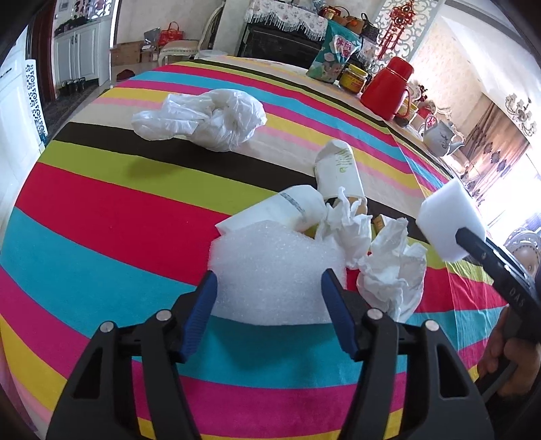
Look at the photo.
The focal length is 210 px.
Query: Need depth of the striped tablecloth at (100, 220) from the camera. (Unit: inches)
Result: Its depth is about 5.2 in.
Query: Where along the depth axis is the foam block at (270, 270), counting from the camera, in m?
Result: 0.113 m or so.
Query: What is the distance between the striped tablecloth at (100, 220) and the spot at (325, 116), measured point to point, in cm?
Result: About 41.0 cm.
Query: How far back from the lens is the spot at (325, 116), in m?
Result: It's roughly 0.374 m from the lens.
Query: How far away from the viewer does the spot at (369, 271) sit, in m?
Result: That's 0.152 m.
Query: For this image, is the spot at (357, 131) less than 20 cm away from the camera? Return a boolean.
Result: False
